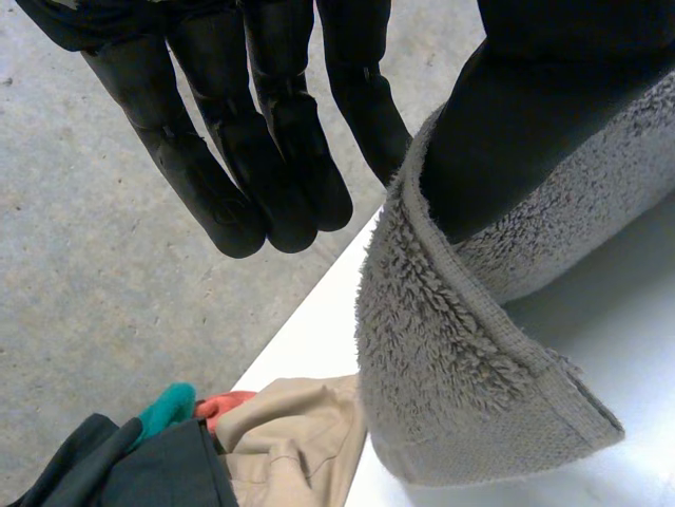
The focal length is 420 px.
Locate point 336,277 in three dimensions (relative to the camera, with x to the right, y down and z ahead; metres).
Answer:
(-0.002, 0.031, 0.630)

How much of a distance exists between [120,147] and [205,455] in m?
0.420

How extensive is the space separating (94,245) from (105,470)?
29.5 cm

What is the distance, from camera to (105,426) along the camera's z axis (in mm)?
413

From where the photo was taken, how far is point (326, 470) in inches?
11.29

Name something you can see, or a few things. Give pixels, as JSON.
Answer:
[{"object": "towel", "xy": [452, 348]}]

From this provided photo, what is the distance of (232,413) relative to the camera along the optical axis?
387 mm

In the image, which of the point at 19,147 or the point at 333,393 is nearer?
the point at 333,393

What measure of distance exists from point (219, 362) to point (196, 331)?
57mm

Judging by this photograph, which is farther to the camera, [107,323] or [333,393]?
[107,323]

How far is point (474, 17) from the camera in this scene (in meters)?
0.850

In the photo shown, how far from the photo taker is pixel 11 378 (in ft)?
1.605

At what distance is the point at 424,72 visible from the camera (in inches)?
31.32

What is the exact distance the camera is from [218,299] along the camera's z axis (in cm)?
60.2

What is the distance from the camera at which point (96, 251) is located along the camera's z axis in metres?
0.535

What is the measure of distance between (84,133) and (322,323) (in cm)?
39.8

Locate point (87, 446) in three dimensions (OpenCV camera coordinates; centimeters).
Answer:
(-24.1, 18.1, 39.2)
